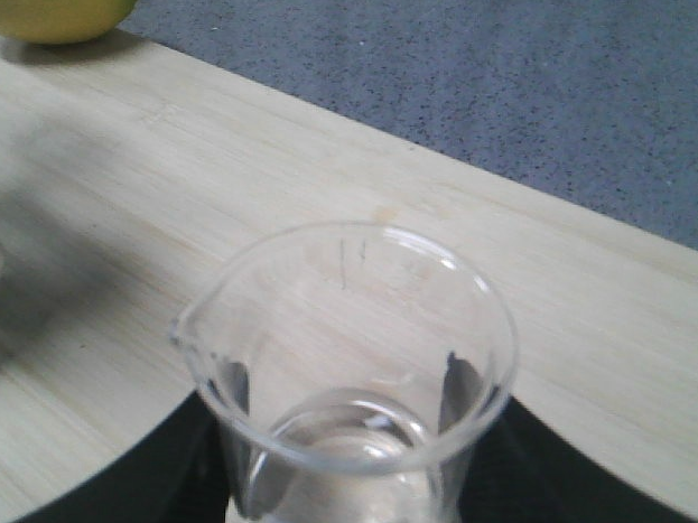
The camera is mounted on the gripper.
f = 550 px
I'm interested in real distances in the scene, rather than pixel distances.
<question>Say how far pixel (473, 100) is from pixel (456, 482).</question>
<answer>Approximately 0.225 m.</answer>
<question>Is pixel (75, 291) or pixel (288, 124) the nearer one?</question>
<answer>Pixel (75, 291).</answer>
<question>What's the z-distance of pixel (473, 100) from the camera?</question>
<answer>Approximately 0.290 m.</answer>
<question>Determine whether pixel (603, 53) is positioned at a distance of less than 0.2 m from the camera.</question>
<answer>No.</answer>
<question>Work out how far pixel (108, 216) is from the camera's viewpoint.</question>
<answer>Approximately 0.198 m.</answer>
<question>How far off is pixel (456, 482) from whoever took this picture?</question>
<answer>Approximately 0.111 m.</answer>
